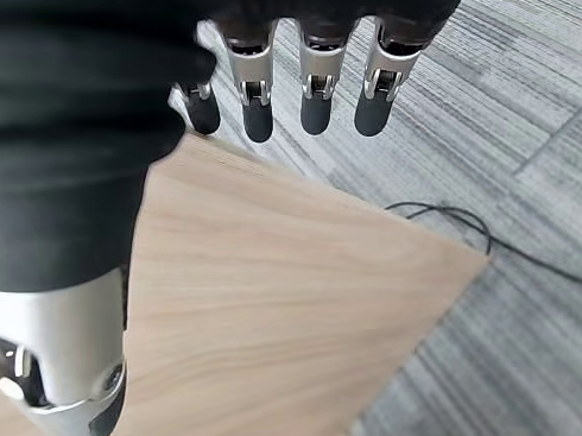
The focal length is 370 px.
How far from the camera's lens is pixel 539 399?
0.56 meters

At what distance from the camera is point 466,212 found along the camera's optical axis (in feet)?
2.10

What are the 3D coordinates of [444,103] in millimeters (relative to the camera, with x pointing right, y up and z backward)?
(259, 195, -677)

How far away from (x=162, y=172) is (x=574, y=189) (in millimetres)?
604

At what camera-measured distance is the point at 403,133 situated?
0.71m

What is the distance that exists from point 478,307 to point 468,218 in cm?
13.8

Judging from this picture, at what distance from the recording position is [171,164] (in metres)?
0.15

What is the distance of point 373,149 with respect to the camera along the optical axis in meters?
0.74

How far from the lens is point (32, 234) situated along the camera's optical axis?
1.96 inches

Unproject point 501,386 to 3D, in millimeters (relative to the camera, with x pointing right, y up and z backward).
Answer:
(301, -244, -586)

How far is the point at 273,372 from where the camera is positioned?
31.5 cm

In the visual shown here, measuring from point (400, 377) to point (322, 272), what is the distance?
0.47m

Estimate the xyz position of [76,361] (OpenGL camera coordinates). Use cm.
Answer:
(-3.8, -2.6, -6.3)

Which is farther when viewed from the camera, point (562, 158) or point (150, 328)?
point (562, 158)

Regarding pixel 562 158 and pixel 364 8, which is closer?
pixel 364 8

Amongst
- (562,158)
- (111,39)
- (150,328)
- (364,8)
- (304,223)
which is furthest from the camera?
(562,158)

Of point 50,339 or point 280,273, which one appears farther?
point 280,273

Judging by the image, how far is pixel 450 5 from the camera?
0.10 metres

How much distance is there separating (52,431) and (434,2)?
0.407 ft

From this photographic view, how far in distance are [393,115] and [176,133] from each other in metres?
0.72

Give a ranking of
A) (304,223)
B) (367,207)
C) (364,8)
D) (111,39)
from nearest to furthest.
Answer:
(111,39) → (364,8) → (304,223) → (367,207)

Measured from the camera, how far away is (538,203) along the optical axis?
0.59m

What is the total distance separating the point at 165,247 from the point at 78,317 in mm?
110
